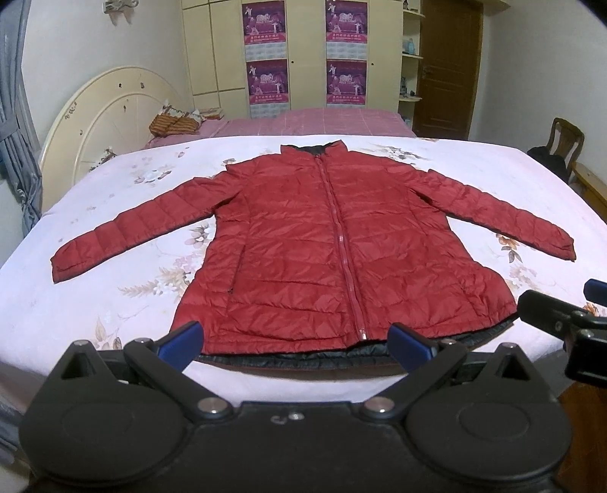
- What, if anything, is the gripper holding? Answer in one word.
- Nothing
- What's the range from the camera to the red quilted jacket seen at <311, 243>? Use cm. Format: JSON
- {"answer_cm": 45}
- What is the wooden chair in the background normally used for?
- It is normally used for sitting on.
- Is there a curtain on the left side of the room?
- Yes, a blue-grey curtain hangs on the left side.
